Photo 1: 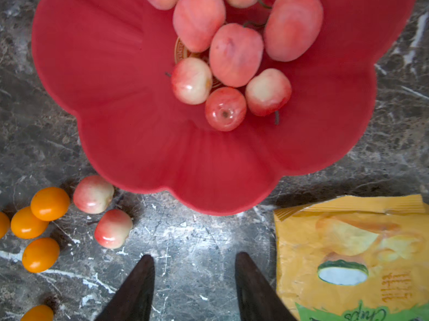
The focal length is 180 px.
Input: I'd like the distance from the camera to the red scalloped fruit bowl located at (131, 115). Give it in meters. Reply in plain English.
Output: About 0.163 m from the camera.
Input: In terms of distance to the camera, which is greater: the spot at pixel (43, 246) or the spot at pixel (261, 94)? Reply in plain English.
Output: The more distant is the spot at pixel (43, 246).
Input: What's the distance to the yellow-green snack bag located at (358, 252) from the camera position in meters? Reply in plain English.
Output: I'd estimate 0.180 m.
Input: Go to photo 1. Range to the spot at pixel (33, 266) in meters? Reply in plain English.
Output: Its depth is about 0.173 m.
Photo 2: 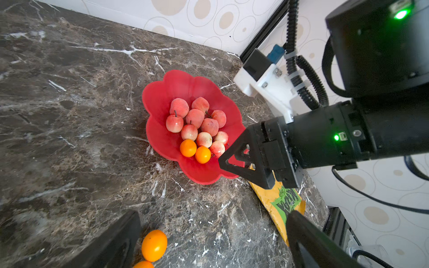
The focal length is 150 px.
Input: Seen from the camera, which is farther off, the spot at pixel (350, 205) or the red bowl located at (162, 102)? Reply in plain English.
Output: The more distant is the spot at pixel (350, 205).
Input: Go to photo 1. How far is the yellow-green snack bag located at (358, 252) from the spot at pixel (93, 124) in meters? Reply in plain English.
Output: About 0.251 m apart.
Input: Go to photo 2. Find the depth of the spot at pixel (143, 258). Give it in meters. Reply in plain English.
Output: The camera is 0.208 m from the spot at pixel (143, 258).
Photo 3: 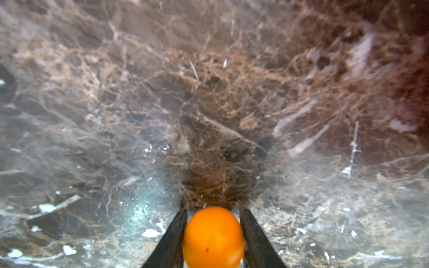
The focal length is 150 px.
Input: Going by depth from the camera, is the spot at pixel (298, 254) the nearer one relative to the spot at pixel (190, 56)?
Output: no
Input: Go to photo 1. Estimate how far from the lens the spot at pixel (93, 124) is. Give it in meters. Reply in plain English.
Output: 0.139 m from the camera.
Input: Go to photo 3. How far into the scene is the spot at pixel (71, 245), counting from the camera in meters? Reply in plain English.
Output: 0.106 m.
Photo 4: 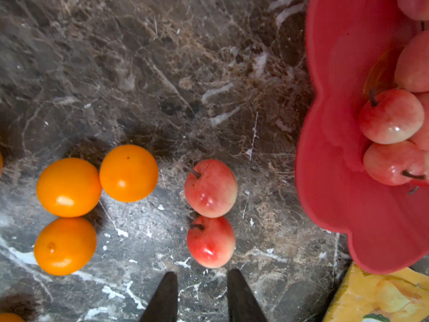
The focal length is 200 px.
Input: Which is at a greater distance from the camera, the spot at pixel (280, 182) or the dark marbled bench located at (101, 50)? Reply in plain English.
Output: The farther one is the spot at pixel (280, 182).
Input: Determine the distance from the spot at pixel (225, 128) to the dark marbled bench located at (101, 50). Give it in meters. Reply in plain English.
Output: Just about 0.090 m.
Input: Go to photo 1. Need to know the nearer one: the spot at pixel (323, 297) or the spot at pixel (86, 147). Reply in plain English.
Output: The spot at pixel (86, 147) is closer to the camera.
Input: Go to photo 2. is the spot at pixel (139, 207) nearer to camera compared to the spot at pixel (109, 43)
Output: yes
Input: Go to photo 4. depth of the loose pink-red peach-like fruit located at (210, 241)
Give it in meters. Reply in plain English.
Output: Estimated at 0.134 m.
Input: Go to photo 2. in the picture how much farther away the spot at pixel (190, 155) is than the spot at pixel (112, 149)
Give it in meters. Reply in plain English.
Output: My estimate is 0.051 m.
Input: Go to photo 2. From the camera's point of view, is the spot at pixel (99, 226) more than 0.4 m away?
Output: no
